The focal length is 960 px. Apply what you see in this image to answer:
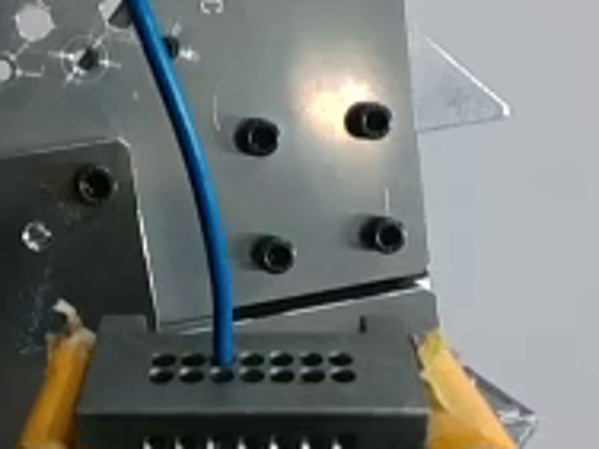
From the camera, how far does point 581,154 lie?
30.2cm

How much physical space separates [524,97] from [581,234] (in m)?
0.05

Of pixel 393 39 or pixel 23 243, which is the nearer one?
pixel 23 243

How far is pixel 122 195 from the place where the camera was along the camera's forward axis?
9.04 inches

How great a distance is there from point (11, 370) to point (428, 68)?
0.14 m

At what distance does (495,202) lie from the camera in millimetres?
297

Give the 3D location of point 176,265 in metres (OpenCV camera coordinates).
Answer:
(-0.031, 0.011, 0.241)

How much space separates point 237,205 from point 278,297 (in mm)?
27

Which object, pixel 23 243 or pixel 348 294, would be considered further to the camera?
pixel 348 294

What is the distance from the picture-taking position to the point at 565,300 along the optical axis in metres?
0.31

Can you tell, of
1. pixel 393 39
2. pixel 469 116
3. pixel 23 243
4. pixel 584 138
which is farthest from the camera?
pixel 584 138

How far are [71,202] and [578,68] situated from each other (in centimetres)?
15.9

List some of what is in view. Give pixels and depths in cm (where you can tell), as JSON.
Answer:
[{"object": "small bolted plate", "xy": [36, 288], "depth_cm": 22.8}, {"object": "grey connector", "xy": [253, 396]}]

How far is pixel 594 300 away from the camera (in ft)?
1.03

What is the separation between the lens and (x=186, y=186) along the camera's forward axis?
239 mm

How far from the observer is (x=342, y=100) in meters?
0.25

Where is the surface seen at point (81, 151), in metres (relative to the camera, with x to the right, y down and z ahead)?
(-0.052, -0.018, 0.227)

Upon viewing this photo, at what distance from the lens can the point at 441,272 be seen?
29.8 cm
